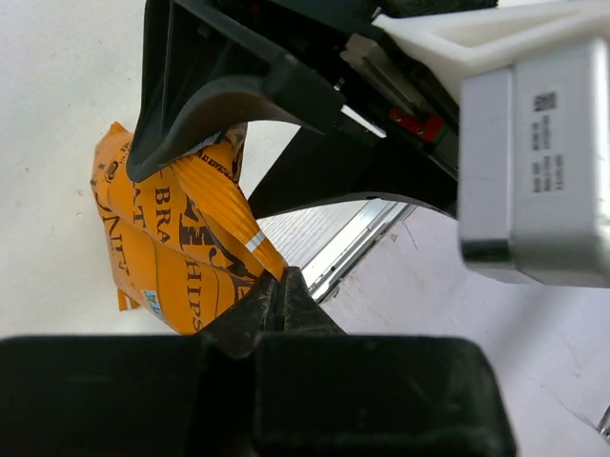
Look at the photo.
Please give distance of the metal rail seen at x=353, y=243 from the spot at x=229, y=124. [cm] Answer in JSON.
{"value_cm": 32.1}

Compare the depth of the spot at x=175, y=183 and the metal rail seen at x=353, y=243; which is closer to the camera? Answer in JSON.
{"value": "spot at x=175, y=183"}

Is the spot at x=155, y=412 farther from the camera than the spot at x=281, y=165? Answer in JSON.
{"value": false}

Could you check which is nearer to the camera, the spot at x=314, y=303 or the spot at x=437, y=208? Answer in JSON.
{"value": "spot at x=314, y=303"}

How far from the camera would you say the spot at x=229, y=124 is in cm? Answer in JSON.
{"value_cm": 12.7}

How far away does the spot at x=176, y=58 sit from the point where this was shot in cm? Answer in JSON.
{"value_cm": 13.1}

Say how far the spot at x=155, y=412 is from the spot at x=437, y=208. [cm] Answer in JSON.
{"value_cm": 14.2}

